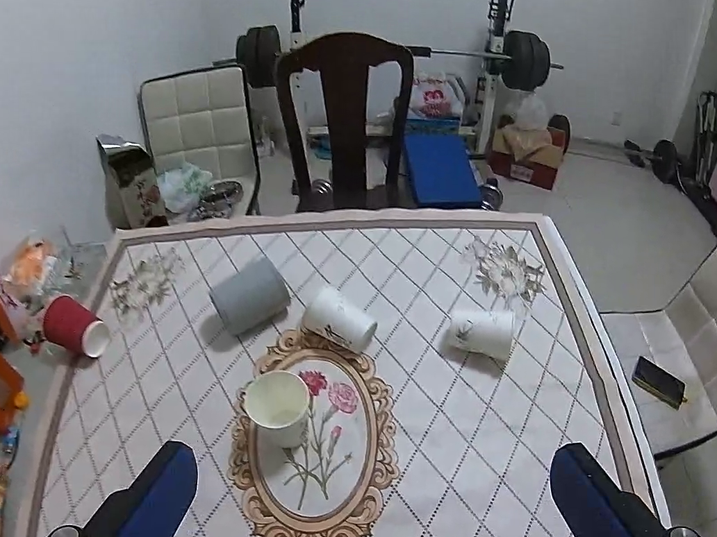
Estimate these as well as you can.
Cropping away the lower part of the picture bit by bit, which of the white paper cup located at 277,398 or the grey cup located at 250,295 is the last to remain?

the grey cup

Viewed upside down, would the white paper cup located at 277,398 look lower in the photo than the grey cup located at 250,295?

no

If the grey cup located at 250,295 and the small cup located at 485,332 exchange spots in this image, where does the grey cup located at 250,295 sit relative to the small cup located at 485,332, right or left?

right

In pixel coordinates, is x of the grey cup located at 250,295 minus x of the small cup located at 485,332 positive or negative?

negative

